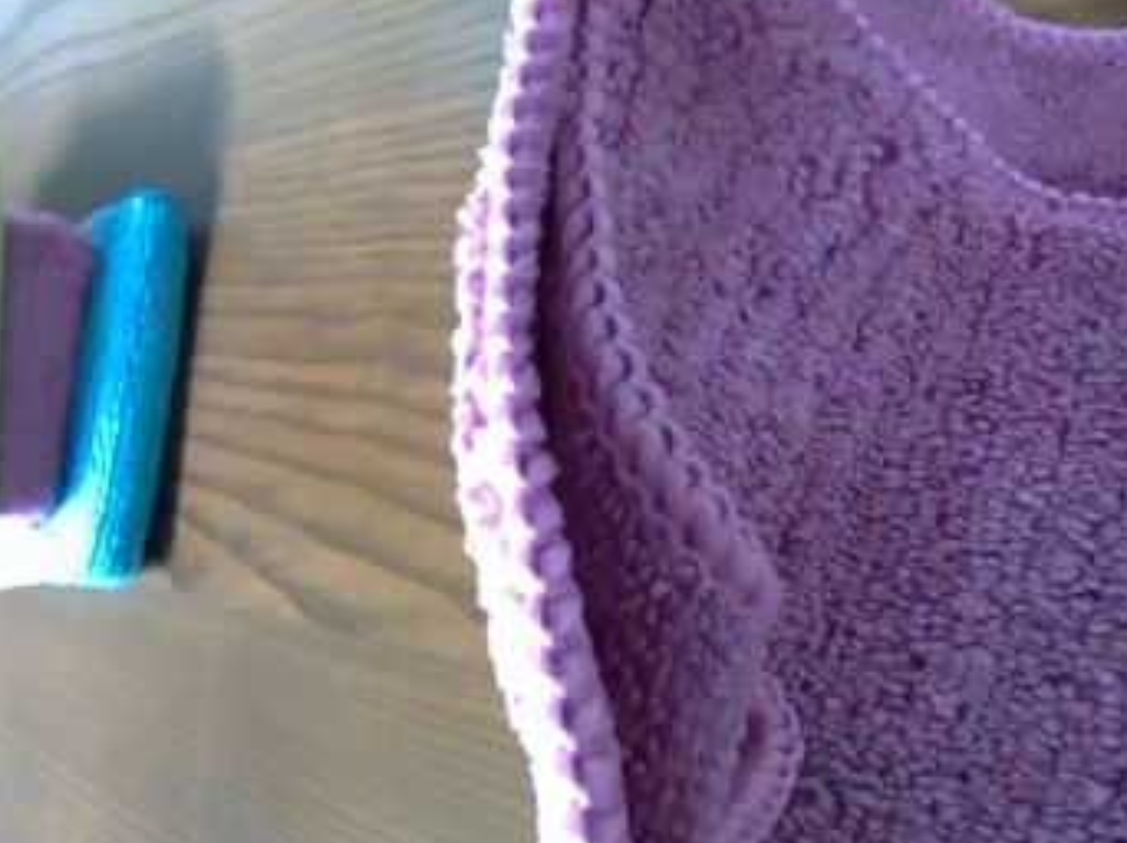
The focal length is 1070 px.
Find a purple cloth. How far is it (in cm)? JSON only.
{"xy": [47, 242], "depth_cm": 32.7}
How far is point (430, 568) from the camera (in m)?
0.251
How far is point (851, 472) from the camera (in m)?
0.144
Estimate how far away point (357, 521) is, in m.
0.271
